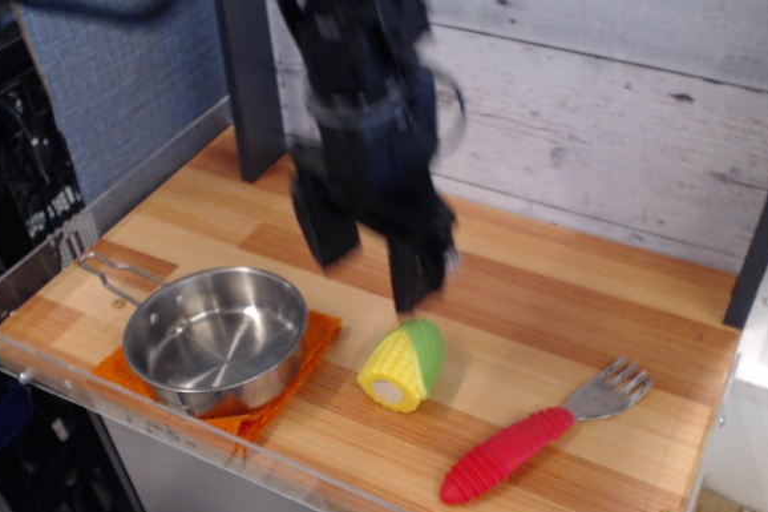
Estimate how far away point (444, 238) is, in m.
0.34
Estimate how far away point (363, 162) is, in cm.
33.5
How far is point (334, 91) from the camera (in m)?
0.32
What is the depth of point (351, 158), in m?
0.34
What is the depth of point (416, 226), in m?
0.35
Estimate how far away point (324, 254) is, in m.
0.41
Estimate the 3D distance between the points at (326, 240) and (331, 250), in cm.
0.9
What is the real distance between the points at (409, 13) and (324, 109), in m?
0.05
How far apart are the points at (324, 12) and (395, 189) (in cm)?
8.2
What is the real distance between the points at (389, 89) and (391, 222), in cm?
6.4
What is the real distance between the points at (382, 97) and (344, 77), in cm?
1.7
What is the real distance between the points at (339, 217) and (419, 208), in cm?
7.2
